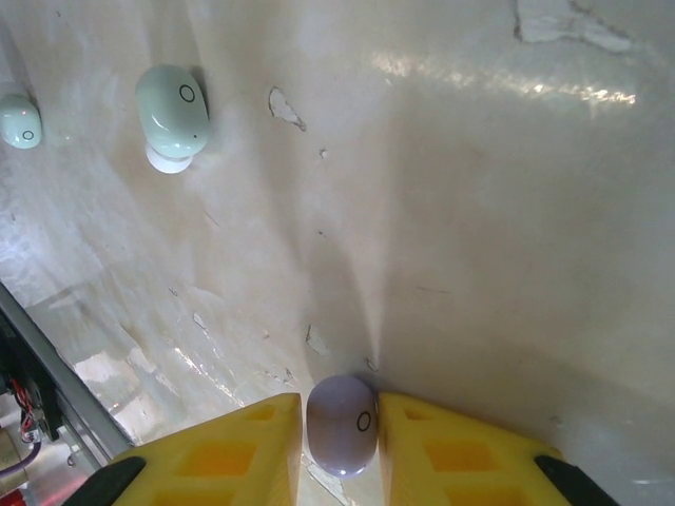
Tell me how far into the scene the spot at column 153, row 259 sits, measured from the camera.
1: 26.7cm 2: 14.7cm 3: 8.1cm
2
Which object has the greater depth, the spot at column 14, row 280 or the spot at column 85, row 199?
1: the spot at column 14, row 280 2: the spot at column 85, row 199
1
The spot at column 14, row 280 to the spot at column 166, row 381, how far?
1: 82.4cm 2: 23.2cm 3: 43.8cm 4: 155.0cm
2
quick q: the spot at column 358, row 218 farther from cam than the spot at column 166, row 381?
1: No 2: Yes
1
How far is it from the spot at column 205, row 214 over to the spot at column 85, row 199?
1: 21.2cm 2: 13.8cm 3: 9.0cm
3
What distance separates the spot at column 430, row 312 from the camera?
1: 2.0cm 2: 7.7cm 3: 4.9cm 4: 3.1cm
2
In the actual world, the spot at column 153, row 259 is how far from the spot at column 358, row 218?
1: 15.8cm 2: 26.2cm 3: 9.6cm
3
